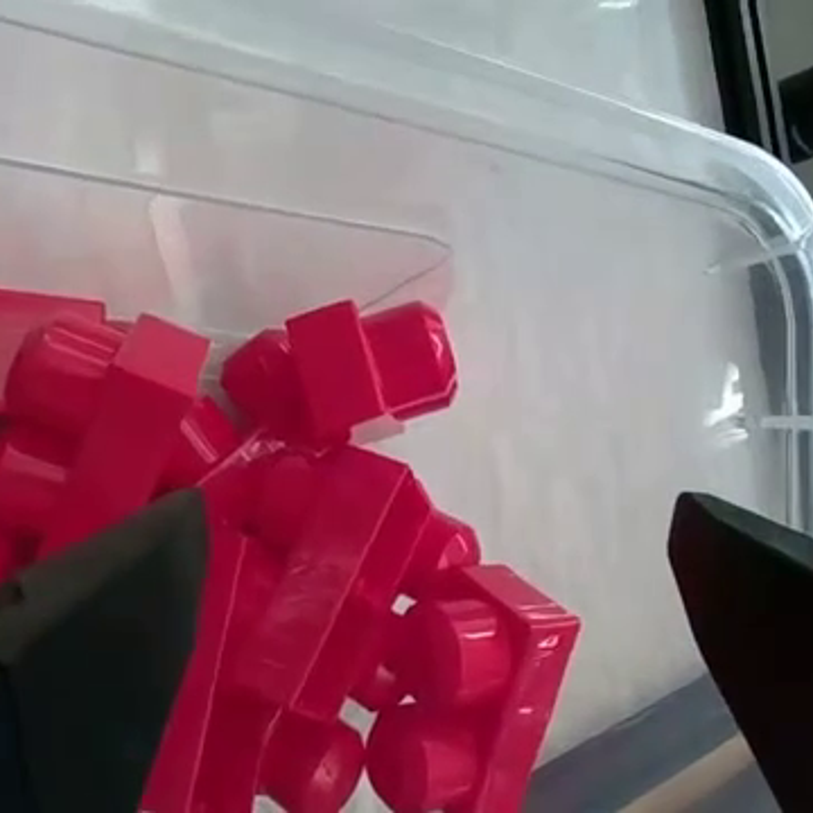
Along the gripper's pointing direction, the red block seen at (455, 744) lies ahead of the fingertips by 1.8 inches.
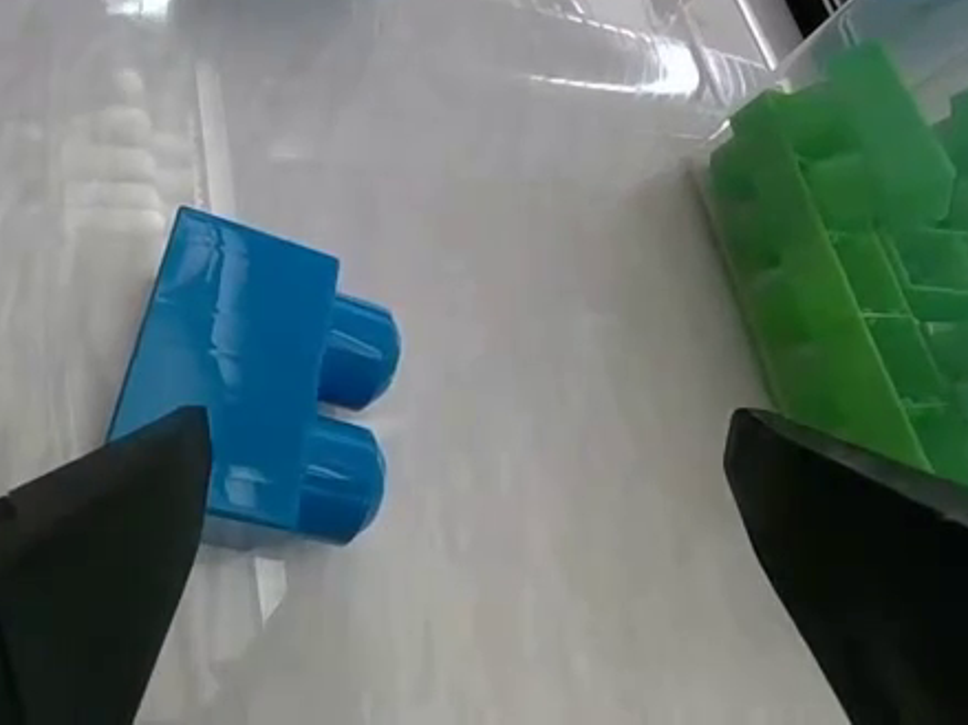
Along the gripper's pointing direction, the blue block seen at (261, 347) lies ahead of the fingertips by 1.7 inches.
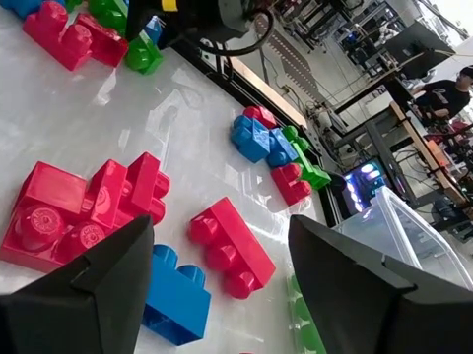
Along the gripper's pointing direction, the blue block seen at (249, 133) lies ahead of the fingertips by 15.2 inches.
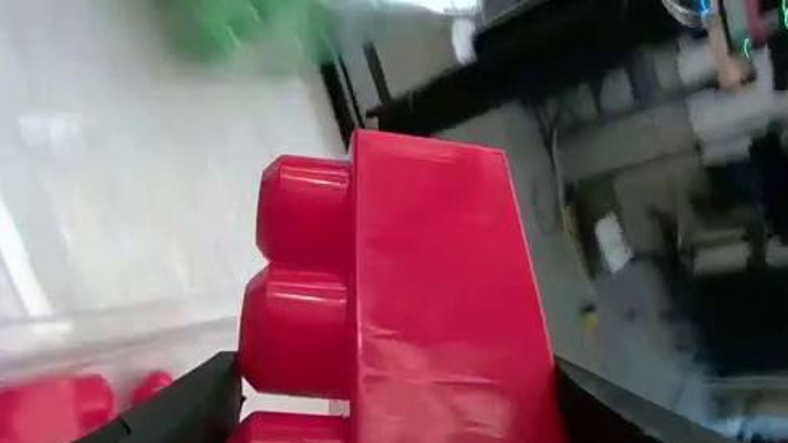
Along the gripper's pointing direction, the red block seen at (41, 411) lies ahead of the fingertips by 5.0 inches.
